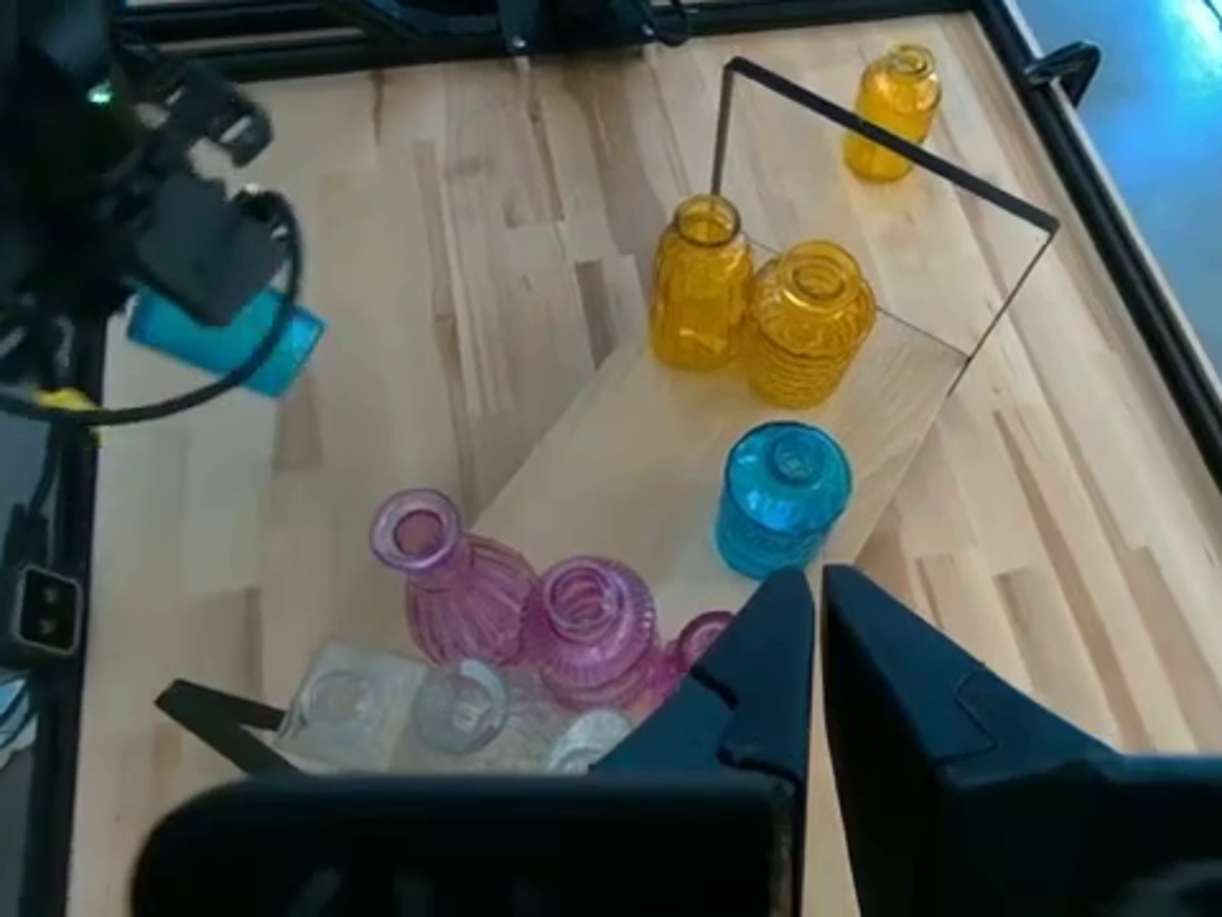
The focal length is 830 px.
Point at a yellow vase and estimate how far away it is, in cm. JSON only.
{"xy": [701, 266], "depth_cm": 45.1}
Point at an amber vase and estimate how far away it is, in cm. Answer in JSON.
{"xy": [808, 327], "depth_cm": 44.7}
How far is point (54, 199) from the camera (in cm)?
31.2
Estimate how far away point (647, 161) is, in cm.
65.7
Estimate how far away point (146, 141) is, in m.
0.337
